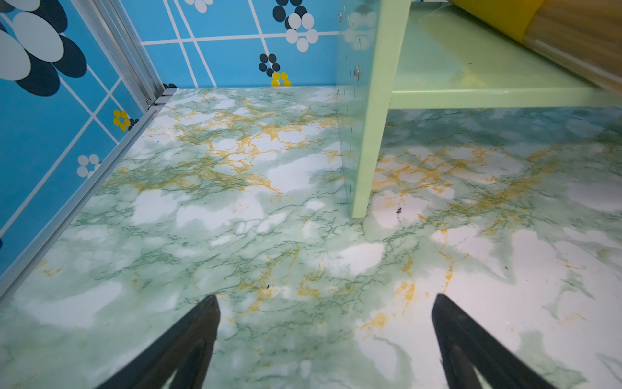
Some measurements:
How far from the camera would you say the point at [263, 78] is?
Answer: about 41.2 cm
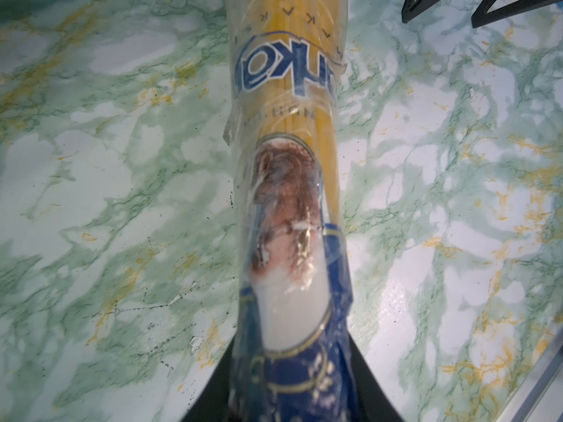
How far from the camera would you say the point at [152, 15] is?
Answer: about 24.8 cm
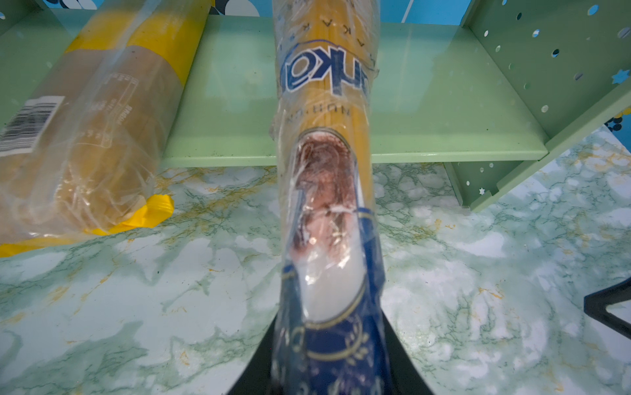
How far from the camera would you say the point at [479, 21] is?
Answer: about 26.8 cm
